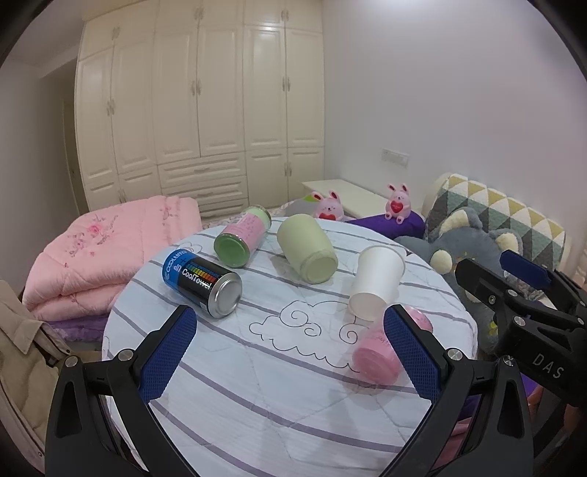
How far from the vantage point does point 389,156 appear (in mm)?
1350

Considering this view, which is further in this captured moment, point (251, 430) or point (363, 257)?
point (363, 257)

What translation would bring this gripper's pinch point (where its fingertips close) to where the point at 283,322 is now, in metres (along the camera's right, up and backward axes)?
(-0.006, -0.067, -0.142)

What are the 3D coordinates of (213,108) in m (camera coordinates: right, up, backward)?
(-0.630, 1.119, -1.591)

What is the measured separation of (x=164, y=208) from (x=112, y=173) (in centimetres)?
93.6

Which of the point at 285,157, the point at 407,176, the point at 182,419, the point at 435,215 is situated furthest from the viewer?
the point at 285,157

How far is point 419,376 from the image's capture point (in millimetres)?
66

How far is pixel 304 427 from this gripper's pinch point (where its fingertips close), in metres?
0.133

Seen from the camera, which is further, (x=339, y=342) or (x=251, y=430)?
(x=339, y=342)

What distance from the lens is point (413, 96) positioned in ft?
3.280

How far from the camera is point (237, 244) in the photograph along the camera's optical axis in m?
0.354

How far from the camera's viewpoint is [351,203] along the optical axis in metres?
1.377

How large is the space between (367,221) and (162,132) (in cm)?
172.9

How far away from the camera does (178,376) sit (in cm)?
19.2

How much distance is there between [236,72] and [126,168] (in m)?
1.259

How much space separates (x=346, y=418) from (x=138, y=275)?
0.392 m

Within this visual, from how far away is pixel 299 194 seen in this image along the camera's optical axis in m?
2.245

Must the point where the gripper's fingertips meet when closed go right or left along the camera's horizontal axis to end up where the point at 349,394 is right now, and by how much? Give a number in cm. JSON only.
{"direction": "right", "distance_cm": 6.1}

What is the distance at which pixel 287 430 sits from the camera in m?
0.149

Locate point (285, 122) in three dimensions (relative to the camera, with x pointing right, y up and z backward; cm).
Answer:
(-2.2, 109.0, -187.6)

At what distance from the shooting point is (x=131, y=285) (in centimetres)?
32.3

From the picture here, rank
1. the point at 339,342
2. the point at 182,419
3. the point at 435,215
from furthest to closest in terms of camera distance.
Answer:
1. the point at 435,215
2. the point at 339,342
3. the point at 182,419

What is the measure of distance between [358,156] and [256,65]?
47.57 inches

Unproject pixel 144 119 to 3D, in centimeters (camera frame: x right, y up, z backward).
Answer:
(-119.9, 101.7, -139.9)

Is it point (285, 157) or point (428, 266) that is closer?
point (428, 266)

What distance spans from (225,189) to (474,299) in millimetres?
1950

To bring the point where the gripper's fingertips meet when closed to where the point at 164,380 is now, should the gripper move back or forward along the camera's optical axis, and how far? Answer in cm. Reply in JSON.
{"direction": "back", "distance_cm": 6.2}
